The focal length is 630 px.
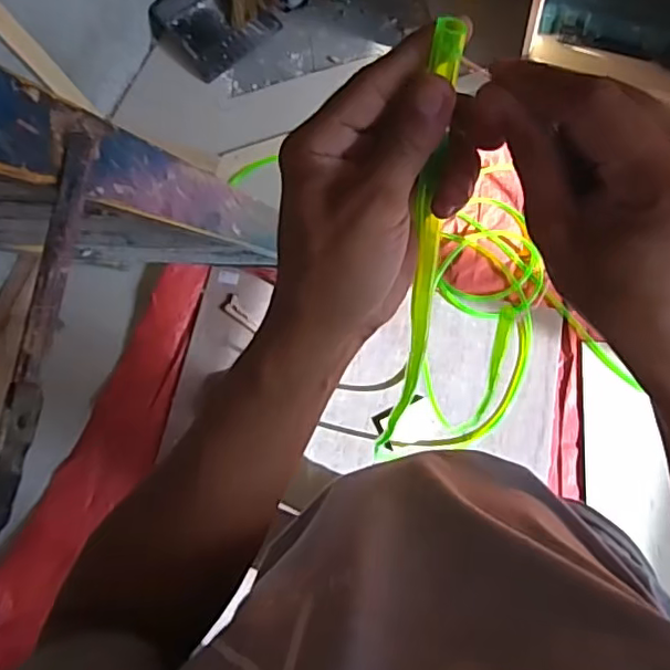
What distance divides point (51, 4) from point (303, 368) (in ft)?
4.639

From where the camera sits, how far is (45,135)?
0.502 metres

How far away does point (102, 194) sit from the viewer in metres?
0.580

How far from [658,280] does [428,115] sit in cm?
10.6

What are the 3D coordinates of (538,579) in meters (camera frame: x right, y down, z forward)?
(0.097, 0.113, 0.301)

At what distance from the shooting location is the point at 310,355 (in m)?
0.273

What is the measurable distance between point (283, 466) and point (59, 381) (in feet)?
4.144

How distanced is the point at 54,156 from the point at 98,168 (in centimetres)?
5.5

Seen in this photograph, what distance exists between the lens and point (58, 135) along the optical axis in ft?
1.684

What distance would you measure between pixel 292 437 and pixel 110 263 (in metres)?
1.271

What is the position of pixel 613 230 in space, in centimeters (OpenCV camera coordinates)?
(9.8, -3.7, 20.7)

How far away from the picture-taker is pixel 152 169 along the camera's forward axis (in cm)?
65.2

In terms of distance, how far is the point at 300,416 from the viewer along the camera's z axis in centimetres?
30.7

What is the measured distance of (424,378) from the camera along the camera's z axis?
1.362 m

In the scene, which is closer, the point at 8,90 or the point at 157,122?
the point at 8,90

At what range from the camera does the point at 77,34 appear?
1425 millimetres

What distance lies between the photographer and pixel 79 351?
147.5cm

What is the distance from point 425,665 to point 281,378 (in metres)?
0.125

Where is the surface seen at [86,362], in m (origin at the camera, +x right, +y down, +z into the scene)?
(-0.541, 0.048, 1.485)
